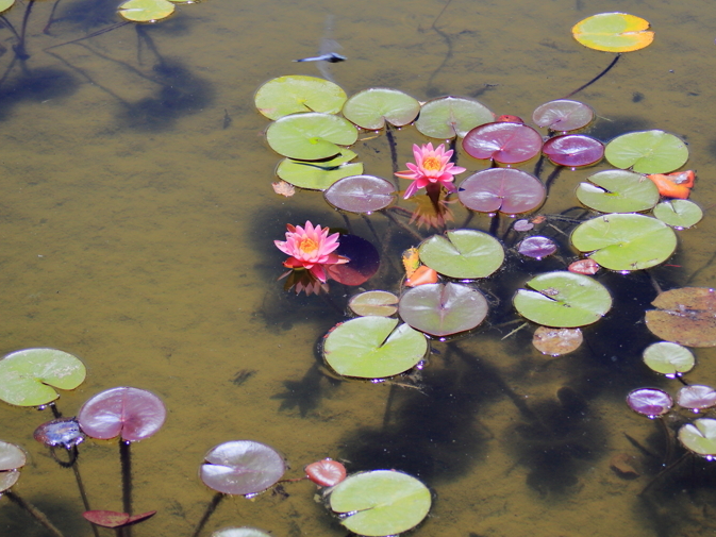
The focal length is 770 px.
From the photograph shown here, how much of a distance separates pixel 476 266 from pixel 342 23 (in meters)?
1.54

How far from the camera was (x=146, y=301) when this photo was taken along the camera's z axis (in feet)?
8.49

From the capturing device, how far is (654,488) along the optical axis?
2.03 metres

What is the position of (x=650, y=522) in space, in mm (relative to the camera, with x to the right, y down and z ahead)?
(765, 665, 1983)

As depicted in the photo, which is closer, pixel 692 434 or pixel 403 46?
pixel 692 434

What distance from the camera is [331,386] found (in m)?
2.32

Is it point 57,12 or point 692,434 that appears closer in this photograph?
point 692,434

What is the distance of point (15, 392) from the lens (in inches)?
91.6

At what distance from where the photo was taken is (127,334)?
2505mm

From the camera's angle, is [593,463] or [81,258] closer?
[593,463]

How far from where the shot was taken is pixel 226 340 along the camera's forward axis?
246 centimetres

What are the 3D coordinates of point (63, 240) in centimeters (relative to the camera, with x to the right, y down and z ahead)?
(-103, -10, 278)

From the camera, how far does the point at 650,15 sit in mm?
3351

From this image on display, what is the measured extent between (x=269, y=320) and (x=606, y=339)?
1.06 meters

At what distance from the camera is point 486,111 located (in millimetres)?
2917

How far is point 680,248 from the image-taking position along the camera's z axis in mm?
2529

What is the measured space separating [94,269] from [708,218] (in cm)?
213

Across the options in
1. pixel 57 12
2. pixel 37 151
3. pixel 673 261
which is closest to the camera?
pixel 673 261

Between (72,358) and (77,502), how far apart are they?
18.0 inches

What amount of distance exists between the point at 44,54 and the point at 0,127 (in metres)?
0.47

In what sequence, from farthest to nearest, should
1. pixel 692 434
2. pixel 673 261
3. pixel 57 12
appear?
pixel 57 12 > pixel 673 261 > pixel 692 434

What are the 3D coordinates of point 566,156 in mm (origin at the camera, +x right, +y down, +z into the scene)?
(766, -410, 2752)

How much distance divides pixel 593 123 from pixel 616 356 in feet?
3.43
